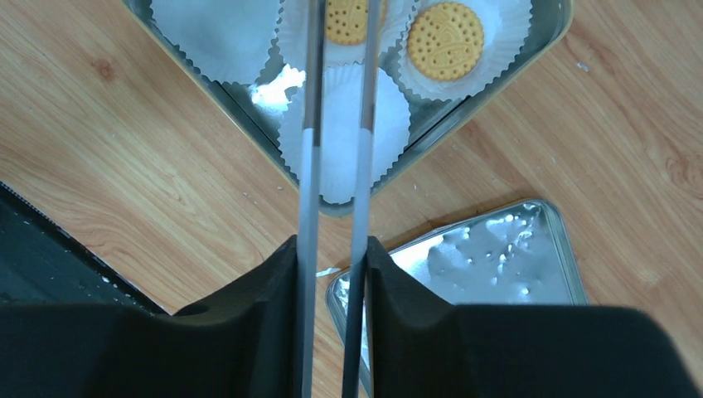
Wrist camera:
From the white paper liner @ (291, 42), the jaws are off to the right as seen in the photo.
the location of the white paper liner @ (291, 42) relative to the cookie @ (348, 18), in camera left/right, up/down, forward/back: 4 centimetres left, 2 centimetres down and 0 centimetres back
